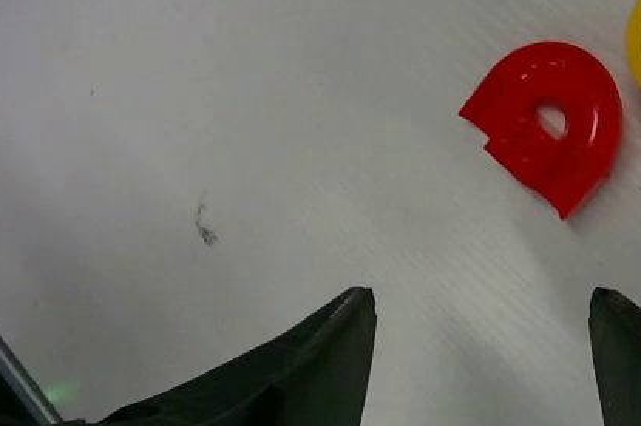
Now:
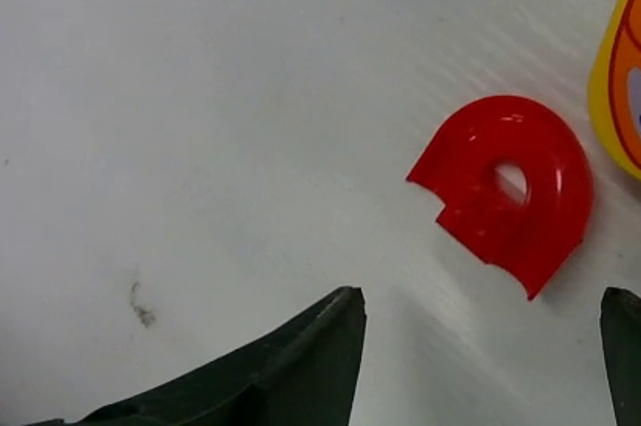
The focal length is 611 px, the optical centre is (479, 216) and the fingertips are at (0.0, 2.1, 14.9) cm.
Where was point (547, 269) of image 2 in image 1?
[577, 196]
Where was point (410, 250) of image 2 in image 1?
[459, 174]
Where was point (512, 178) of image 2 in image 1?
[550, 117]
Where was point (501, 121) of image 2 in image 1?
[546, 64]
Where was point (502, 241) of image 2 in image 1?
[541, 169]
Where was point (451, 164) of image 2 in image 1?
[499, 101]
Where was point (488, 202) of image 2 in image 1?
[531, 134]
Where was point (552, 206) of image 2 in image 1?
[586, 139]
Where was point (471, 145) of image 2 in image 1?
[520, 83]
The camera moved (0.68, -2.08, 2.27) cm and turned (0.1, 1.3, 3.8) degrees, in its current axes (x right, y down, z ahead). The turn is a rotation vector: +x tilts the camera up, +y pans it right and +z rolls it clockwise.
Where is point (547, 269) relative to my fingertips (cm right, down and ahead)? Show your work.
Same point in image 1: (577, 196)
Lens distortion: small
With the camera's turn undone = (577, 196) rotated by (-0.1, -1.3, -3.8) degrees = (561, 191)
Disparity in y = 191 - 269 = -78 px
Pixels from centre = 191 - 216 = -25 px
Depth = (focal length × move down - pixels from centre × move ahead) / disparity = (611 × (-2.08) - (-25) × 2.27) / (-78) = (-1270.88 - (-56.75)) / (-78) = -1214.13 / (-78) = 15.6 cm
Right of the camera = (x - centre x) × depth / focal length = (547 - 479) × 15.6 / 611 = 1.7 cm
Down from the camera = (y - centre y) × depth / focal length = (269 - 216) × 15.6 / 611 = 1.4 cm
Offset = (right, down, depth) - fingertips = (1.7, 1.4, 15.6) - (0.0, 2.1, 14.9) = (1.7, -0.7, 0.7) cm
Would the fingertips close on that exact spot? maybe
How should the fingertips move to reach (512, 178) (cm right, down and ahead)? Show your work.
Same point in image 1: (550, 117)
Lens distortion: small
With the camera's turn undone = (550, 117) rotated by (-0.1, -1.3, -3.8) degrees = (529, 114)
Disparity in y = 114 - 178 = -64 px
Pixels from centre = 114 - 216 = -102 px
Depth = (focal length × move down - pixels from centre × move ahead) / disparity = (611 × (-2.08) - (-102) × 2.27) / (-64) = (-1270.88 - (-231.54)) / (-64) = -1039.34 / (-64) = 16.2 cm
Right of the camera = (x - centre x) × depth / focal length = (512 - 479) × 16.2 / 611 = 0.9 cm
Down from the camera = (y - centre y) × depth / focal length = (178 - 216) × 16.2 / 611 = -1.0 cm
Offset = (right, down, depth) - fingertips = (0.9, -1.0, 16.2) - (0.0, 2.1, 14.9) = (0.9, -3.1, 1.3) cm
Would the fingertips close on that exact spot? no
